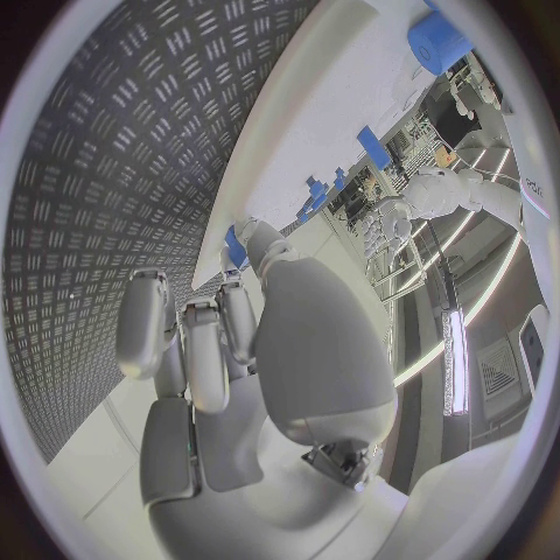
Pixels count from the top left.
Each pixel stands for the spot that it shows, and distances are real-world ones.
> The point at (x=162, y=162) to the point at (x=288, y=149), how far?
~5.5cm
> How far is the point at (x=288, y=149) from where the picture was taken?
~6.5cm
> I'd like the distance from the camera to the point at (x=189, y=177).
~6.1cm
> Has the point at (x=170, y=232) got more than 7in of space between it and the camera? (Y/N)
N
